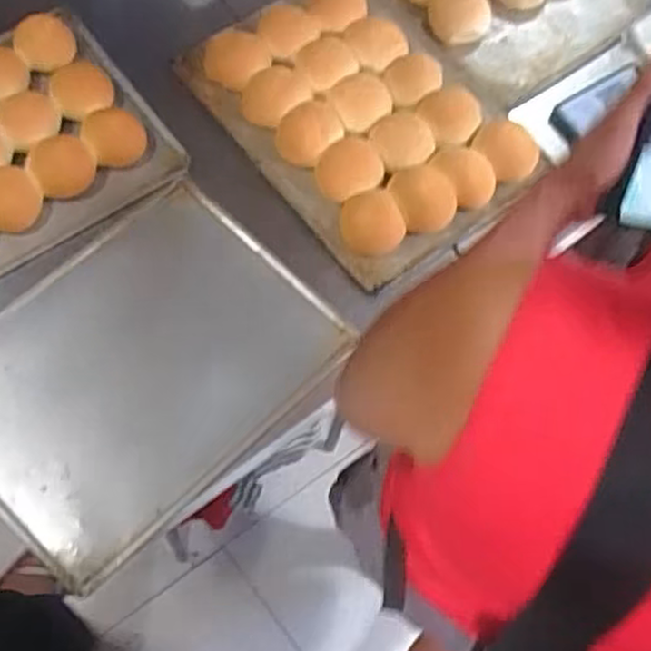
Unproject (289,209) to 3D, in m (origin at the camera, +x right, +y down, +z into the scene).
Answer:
(-0.052, -0.150, 0.979)

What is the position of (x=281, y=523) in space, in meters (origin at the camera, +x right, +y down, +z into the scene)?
(-0.098, 0.431, 1.500)

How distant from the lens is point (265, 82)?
1021 mm

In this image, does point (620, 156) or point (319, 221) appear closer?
point (620, 156)

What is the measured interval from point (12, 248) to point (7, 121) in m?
0.194

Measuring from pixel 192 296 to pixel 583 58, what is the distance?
659 millimetres

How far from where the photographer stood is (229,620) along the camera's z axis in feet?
4.596

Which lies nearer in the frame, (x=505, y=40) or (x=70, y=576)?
(x=70, y=576)

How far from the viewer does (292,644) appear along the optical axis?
1.382 meters

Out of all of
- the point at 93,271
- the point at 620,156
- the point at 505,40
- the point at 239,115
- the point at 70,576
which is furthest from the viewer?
the point at 505,40

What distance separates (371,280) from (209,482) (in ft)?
1.097

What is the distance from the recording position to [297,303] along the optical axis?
920 millimetres

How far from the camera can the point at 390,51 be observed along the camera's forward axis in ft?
3.488

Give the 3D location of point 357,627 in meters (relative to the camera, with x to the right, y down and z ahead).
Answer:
(0.065, 0.619, 1.395)

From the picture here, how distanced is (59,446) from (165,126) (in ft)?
1.510

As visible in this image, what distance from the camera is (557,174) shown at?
65.0 centimetres

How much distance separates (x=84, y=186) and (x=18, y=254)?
0.417ft

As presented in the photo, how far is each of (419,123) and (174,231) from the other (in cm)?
35.0

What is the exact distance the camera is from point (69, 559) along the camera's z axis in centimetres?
73.1

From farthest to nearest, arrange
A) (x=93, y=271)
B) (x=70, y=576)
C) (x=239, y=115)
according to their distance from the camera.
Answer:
(x=239, y=115), (x=93, y=271), (x=70, y=576)

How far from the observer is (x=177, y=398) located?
2.815 feet

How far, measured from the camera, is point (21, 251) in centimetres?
89.2

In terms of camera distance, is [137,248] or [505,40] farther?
[505,40]
